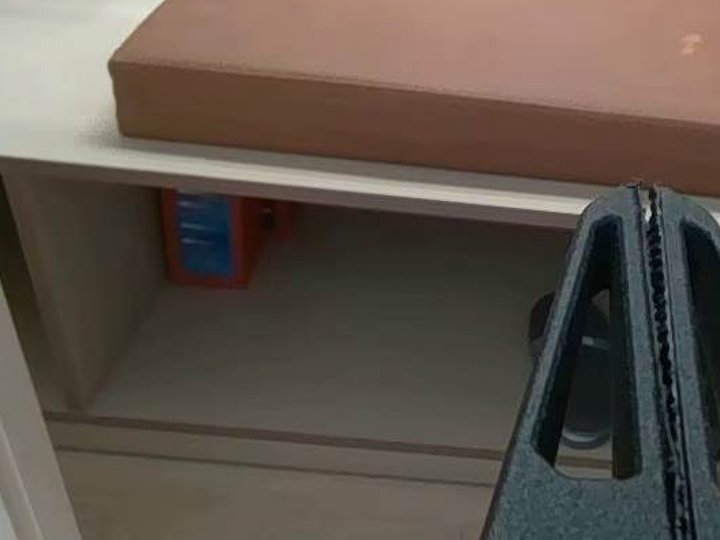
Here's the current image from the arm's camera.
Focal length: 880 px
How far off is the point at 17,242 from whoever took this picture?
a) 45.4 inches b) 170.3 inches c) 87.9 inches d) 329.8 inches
a)
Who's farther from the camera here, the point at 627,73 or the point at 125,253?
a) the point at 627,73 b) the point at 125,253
b)
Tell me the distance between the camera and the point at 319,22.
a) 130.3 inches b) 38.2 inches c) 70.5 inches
b)
